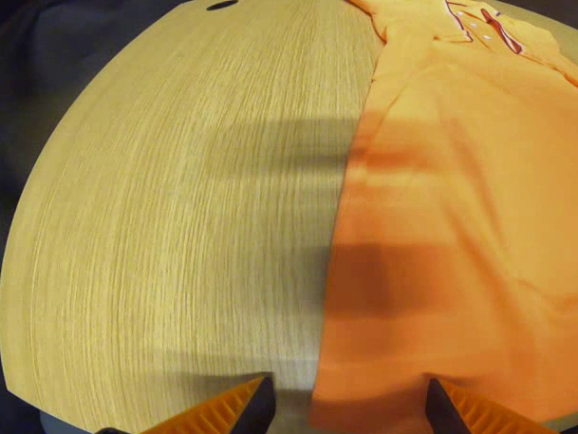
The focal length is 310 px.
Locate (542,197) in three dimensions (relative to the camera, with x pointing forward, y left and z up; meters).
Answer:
(0.148, -0.162, 0.022)

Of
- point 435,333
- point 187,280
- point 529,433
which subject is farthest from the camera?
point 187,280

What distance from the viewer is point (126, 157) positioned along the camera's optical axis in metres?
0.22

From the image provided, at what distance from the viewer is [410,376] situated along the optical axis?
120 millimetres

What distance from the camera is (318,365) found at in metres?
0.13

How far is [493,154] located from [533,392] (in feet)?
0.57

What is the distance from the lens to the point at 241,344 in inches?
5.66

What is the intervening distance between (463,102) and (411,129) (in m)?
0.06

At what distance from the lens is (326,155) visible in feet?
0.62

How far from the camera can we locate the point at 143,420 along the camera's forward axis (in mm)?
130

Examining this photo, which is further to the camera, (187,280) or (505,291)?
(187,280)

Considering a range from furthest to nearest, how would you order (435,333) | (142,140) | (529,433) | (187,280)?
(142,140), (187,280), (435,333), (529,433)

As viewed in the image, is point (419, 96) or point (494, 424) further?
point (419, 96)

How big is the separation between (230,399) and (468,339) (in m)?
0.12

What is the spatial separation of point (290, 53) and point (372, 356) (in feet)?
0.95

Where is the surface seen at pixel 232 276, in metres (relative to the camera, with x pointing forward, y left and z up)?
(0.161, 0.032, -0.036)

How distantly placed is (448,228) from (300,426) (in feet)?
0.48

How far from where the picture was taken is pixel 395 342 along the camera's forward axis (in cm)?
12.9

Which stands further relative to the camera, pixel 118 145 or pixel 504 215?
pixel 118 145

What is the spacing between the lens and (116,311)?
6.43 inches

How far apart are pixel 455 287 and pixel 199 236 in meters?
0.15

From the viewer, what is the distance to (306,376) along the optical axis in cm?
13.1

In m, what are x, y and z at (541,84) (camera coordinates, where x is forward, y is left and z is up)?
(0.199, -0.237, 0.169)
